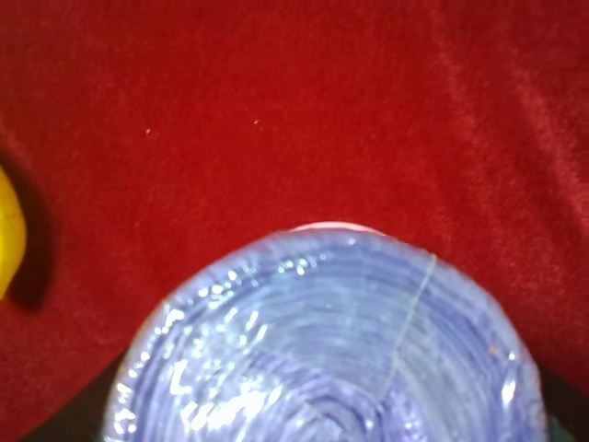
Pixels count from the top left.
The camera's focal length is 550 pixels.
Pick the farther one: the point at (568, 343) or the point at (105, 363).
Between the point at (568, 343) and the point at (105, 363), the more distant from the lens is the point at (568, 343).
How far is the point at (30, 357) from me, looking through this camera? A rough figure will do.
Measured from the camera, the point at (30, 357) is 264 mm away.
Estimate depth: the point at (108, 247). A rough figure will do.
Relative to the camera, the point at (108, 247) sits at a depth of 261 mm.
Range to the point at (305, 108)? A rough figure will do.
Relative to the camera, the point at (305, 108) sits at a depth of 259 mm.
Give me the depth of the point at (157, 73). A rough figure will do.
In this image, the depth of the point at (157, 73) is roughly 259 mm.
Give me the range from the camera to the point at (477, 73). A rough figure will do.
The point at (477, 73) lies at roughly 258 mm from the camera.
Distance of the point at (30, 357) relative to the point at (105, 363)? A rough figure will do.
distance from the point at (105, 363) to the point at (30, 357) is roughly 192 mm
